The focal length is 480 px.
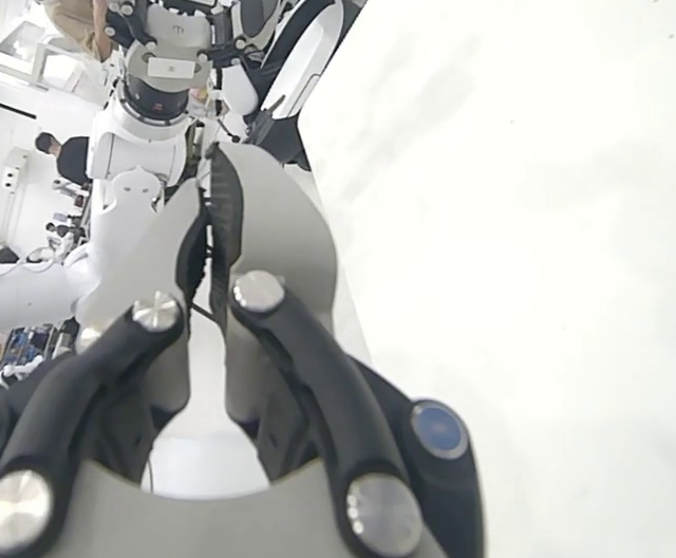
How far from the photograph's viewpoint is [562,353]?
0.947 ft

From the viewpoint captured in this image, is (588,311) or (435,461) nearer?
(435,461)

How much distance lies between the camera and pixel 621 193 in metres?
0.275

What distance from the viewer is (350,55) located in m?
0.594

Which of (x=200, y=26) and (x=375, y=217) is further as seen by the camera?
(x=375, y=217)

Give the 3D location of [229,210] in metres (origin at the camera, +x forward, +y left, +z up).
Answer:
(0.104, 0.025, 0.016)

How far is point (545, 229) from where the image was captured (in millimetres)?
310

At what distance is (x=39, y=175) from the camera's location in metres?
4.428

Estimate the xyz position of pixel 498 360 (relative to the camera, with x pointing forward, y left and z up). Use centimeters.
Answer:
(32.1, -9.0, -4.3)

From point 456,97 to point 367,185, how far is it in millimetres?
136

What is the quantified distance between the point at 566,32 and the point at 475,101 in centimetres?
7.7

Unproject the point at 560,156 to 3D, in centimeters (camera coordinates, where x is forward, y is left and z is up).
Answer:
(30.9, -13.2, 7.8)

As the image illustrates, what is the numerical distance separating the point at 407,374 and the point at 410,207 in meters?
0.139

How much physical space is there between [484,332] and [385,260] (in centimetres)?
13.4

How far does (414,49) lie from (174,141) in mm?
259

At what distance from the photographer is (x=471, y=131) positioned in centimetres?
37.9

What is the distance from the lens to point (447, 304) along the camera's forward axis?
37.0 cm

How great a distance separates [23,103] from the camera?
4.155m

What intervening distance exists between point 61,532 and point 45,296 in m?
0.655

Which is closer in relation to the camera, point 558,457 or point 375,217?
point 558,457

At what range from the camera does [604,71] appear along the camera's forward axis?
0.291m

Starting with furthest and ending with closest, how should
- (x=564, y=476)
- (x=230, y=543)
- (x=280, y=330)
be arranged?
(x=564, y=476) → (x=280, y=330) → (x=230, y=543)

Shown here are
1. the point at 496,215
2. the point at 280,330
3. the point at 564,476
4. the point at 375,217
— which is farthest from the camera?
the point at 375,217
